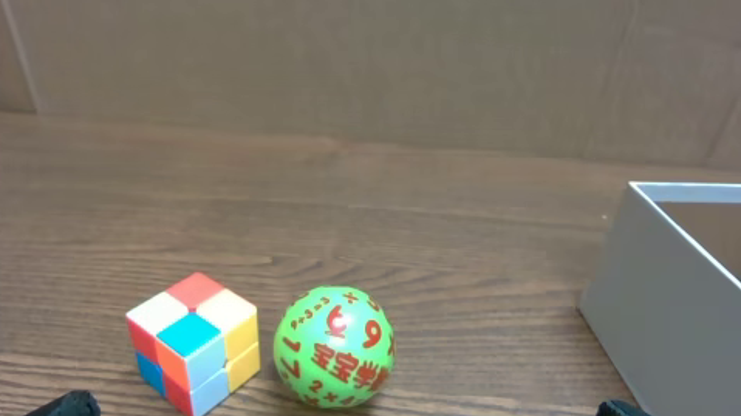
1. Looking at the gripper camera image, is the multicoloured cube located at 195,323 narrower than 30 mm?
no
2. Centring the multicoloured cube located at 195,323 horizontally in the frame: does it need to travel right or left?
right
